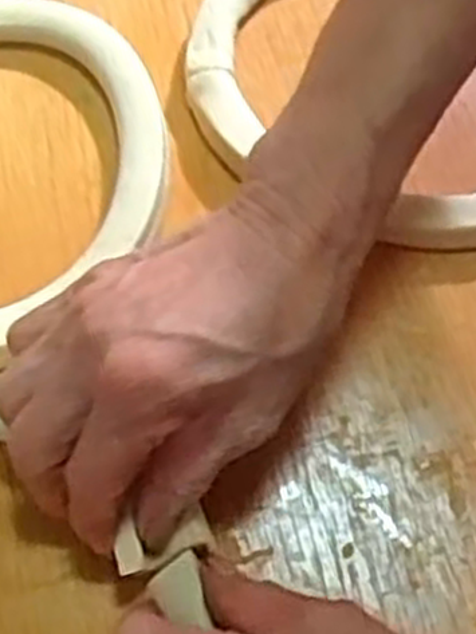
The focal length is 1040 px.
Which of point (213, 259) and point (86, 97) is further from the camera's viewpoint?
point (86, 97)

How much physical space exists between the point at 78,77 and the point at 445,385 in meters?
0.21

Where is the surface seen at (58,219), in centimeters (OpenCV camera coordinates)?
(-7.6, -4.2, 43.6)

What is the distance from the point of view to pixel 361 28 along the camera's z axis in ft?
1.10

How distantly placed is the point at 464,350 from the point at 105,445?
0.529 feet

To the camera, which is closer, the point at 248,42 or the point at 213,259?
the point at 213,259

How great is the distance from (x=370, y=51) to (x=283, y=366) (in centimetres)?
10.5

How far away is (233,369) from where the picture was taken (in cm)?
32.0

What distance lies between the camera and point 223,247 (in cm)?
33.5

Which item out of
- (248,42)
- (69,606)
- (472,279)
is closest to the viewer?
(69,606)

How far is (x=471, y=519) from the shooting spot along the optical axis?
38.5cm

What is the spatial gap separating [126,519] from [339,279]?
0.346ft

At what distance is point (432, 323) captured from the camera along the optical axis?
16.49 inches

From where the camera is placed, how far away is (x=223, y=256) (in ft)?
1.09

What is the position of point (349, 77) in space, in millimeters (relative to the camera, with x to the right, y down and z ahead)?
(36, -78, 333)

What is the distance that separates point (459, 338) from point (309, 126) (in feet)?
0.41

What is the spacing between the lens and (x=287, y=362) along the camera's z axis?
32.8 centimetres

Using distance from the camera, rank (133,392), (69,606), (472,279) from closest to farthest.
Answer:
(133,392), (69,606), (472,279)

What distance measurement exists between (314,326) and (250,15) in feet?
0.69

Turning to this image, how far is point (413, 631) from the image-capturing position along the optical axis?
370mm

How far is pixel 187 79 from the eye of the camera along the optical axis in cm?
45.1

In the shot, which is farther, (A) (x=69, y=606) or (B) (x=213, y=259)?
(A) (x=69, y=606)

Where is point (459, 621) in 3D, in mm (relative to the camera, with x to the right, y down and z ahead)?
(76, 103, 372)
